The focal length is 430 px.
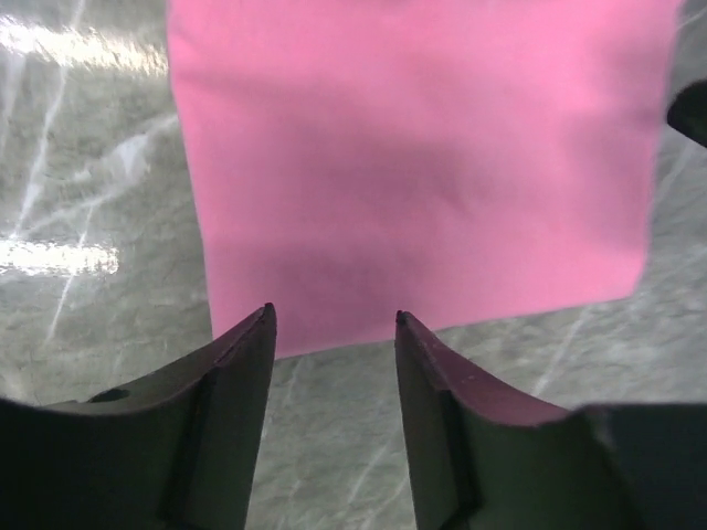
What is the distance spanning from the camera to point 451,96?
191 mm

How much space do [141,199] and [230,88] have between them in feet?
0.178

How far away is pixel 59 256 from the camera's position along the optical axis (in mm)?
162

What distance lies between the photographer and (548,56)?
0.658 ft

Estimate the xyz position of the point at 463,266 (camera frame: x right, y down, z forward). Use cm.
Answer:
(5.7, -0.1, 22.2)

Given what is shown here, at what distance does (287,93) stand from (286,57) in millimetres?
13

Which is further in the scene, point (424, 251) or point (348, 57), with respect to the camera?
point (424, 251)

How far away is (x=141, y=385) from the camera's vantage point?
82 mm

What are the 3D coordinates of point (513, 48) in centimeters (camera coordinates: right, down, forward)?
(7.3, -9.9, 19.4)

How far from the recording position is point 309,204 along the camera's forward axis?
0.187 metres

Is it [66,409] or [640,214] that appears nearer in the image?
[66,409]

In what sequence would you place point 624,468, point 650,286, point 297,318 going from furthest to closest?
1. point 650,286
2. point 297,318
3. point 624,468

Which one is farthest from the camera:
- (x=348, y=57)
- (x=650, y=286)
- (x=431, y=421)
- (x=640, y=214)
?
(x=650, y=286)

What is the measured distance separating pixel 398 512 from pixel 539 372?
0.123 metres

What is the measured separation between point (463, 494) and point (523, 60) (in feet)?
0.643

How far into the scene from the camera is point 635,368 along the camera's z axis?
298mm

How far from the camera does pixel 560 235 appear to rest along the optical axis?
237mm

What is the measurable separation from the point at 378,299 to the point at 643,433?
0.181 metres

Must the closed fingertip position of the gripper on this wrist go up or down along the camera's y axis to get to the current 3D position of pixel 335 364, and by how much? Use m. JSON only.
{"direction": "down", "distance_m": 0.031}

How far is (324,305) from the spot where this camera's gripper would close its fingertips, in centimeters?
5.5

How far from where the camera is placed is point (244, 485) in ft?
0.361

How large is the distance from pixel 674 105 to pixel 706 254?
20.3 centimetres

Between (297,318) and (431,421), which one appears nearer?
(431,421)

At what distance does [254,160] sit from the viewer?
0.573 feet

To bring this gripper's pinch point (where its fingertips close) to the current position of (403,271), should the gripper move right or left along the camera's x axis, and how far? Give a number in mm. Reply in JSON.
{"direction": "right", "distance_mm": 31}

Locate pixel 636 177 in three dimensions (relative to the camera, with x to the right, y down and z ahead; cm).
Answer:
(16.3, -5.2, 24.4)

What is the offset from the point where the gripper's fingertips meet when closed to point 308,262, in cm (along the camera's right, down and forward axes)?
(-1.3, -2.0, 4.5)
